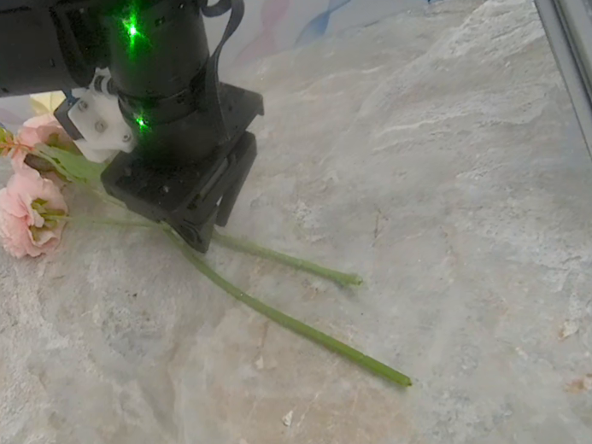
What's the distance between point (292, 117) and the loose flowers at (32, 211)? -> 24.5 cm
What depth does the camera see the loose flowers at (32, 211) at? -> 48.4 cm
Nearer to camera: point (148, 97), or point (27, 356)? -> Point (148, 97)
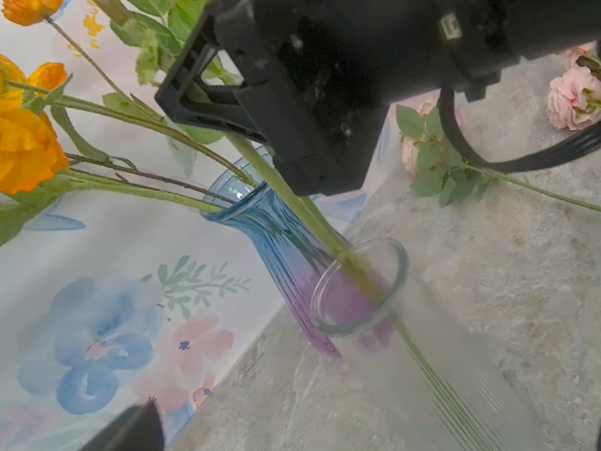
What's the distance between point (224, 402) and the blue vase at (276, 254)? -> 23.9 cm
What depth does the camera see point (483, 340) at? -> 43.6 cm
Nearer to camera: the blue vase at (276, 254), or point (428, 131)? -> The blue vase at (276, 254)
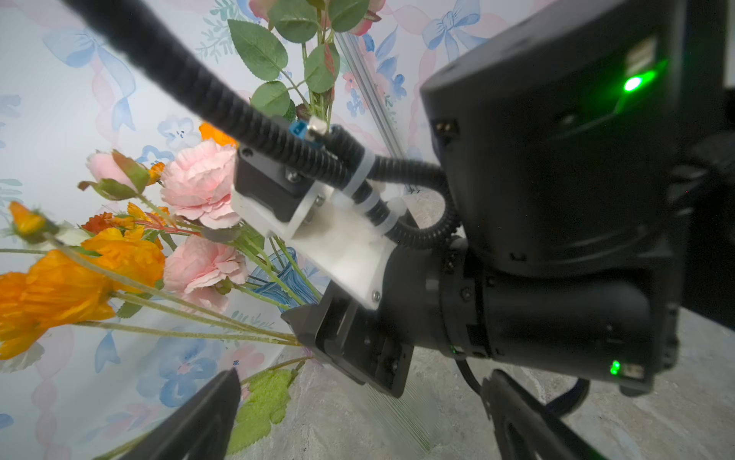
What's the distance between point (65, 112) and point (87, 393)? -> 44.1 cm
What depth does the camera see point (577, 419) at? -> 28.1 cm
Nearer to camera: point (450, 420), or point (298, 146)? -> Point (298, 146)
